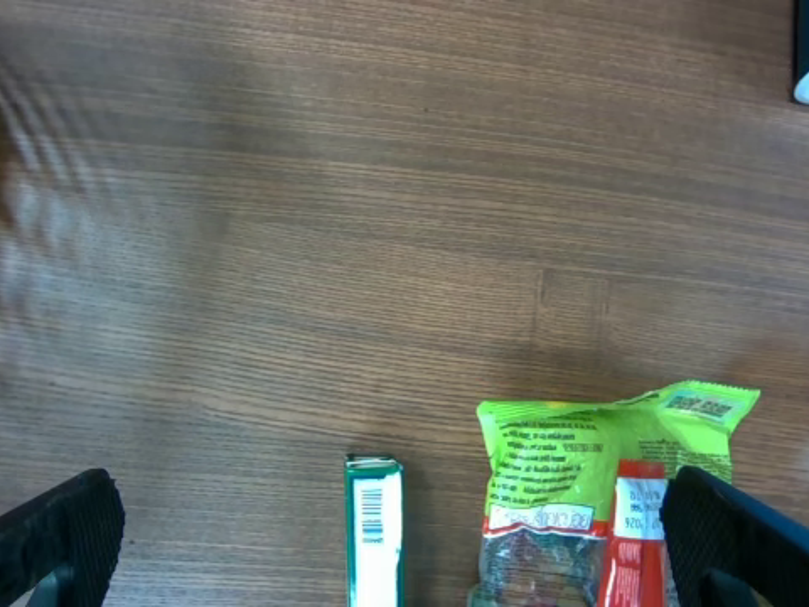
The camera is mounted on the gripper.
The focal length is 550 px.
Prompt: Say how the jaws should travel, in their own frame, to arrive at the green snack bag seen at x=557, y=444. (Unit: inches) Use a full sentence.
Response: You'd move 2.8 inches to the right, 3.5 inches down and 4.6 inches forward.

